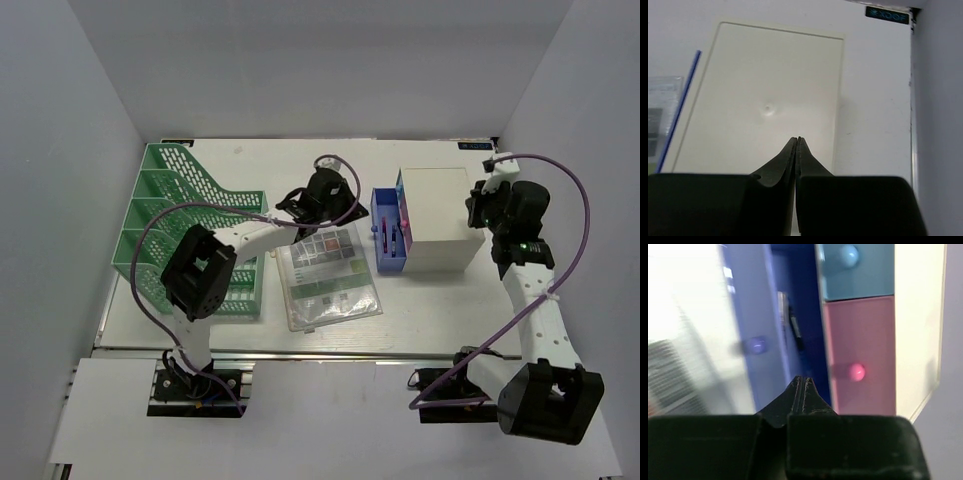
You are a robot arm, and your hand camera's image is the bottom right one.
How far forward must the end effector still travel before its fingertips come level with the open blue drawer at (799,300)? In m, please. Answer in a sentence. The axial distance from the jaws to the open blue drawer at (799,300) is 0.164 m.
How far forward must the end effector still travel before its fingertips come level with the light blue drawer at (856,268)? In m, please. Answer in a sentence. The axial distance from the jaws to the light blue drawer at (856,268) is 0.096 m.
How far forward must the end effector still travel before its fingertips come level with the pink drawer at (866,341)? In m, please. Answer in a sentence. The axial distance from the jaws to the pink drawer at (866,341) is 0.052 m.
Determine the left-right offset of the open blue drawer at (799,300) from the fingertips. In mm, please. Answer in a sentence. The left/right displacement of the open blue drawer at (799,300) relative to the tool tip is 11 mm to the left.
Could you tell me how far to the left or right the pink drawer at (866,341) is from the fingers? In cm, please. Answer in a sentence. The side offset from the fingertips to the pink drawer at (866,341) works out to 5.7 cm to the right.
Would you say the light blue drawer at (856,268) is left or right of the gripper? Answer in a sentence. Relative to the end effector, the light blue drawer at (856,268) falls on the right.
